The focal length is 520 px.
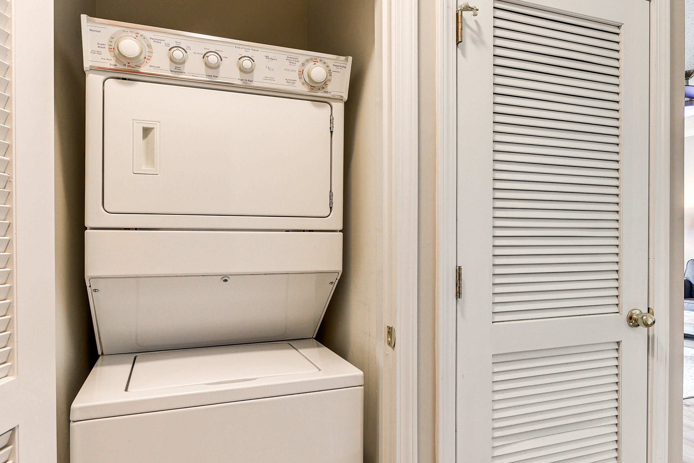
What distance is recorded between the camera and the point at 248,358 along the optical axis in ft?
5.04

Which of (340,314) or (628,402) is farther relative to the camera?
(340,314)

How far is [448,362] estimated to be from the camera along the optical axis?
131 cm

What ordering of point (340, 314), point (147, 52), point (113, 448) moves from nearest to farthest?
point (113, 448), point (147, 52), point (340, 314)

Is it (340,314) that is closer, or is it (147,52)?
(147,52)

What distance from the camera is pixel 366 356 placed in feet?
4.94

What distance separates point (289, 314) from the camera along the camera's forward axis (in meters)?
1.67

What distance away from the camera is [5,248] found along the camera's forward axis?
939mm

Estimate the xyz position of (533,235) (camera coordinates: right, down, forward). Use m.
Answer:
(0.53, 0.01, 1.41)

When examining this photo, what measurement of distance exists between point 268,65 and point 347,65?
0.23 meters

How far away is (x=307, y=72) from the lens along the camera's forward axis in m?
1.50

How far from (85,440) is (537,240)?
1.20 meters

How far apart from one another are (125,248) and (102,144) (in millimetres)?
258

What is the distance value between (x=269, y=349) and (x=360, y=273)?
0.39 metres

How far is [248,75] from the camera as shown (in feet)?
4.79

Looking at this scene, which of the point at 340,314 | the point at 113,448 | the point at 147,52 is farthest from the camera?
the point at 340,314

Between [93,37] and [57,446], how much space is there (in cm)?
98

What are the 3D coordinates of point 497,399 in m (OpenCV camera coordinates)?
(0.42, 0.46, 1.37)

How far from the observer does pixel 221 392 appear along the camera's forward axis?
122 cm

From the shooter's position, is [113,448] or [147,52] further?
[147,52]

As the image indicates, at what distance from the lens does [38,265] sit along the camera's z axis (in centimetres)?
99

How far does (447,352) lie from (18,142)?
1.01 meters

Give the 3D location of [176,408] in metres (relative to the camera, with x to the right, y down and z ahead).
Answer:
(-0.38, 0.40, 1.19)
